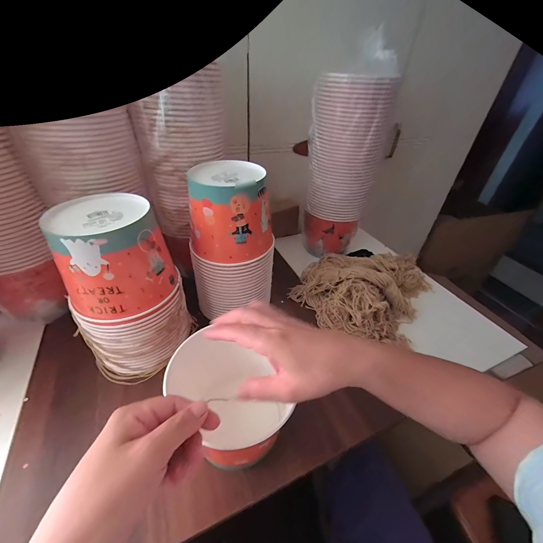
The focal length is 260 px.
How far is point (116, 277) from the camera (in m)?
0.352
